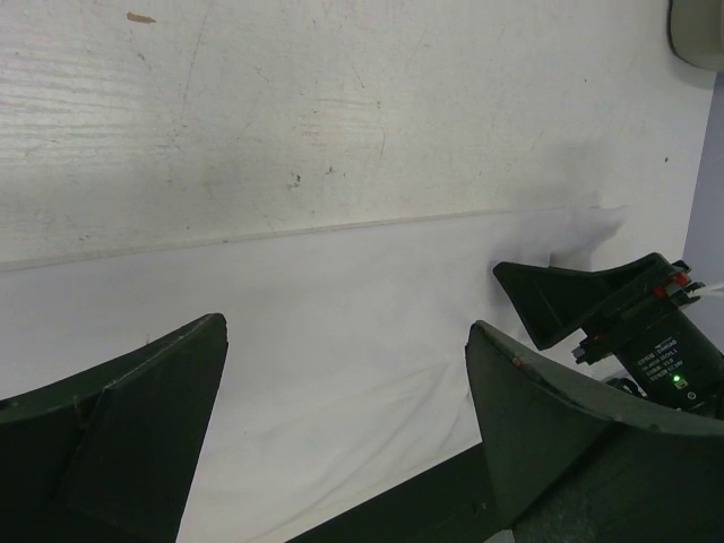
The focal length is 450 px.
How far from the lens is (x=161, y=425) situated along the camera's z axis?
102 millimetres

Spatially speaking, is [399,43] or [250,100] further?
[399,43]

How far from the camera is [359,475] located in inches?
14.25

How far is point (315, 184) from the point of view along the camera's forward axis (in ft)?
0.94

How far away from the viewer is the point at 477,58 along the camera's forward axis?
1.120 ft

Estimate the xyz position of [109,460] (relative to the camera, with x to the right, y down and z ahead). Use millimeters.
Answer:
(-47, 34, 82)

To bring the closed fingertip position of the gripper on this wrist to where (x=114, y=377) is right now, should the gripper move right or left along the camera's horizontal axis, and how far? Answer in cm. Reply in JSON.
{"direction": "left", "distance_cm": 4.5}

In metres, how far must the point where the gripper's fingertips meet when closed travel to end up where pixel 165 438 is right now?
0.06

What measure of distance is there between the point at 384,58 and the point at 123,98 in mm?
164

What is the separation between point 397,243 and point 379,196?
0.04 m

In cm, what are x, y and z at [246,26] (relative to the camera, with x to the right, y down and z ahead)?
(-6.2, -13.6, 24.0)

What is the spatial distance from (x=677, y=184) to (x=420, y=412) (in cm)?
49.2

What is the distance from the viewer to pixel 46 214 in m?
0.21

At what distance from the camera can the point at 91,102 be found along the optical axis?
0.21m

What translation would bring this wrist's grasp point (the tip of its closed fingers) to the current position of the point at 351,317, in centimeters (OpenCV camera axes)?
(-0.1, 1.2, 17.3)

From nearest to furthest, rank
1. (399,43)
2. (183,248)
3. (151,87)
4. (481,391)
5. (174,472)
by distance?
1. (174,472)
2. (481,391)
3. (151,87)
4. (183,248)
5. (399,43)

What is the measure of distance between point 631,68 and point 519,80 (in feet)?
0.63

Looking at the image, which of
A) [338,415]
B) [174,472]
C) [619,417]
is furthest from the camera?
[338,415]

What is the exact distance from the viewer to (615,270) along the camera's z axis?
1.044 ft

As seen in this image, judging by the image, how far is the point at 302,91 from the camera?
267 millimetres

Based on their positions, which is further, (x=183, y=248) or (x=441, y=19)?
(x=441, y=19)

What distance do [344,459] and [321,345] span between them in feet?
0.34

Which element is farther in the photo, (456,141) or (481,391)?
(456,141)

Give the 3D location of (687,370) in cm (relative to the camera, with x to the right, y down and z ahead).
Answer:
(22.6, 6.5, 30.3)

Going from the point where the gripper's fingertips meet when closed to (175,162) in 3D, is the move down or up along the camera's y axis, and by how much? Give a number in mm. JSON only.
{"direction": "up", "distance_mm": 78}

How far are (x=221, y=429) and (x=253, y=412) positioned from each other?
23 millimetres

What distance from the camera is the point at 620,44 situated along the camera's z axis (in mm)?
448
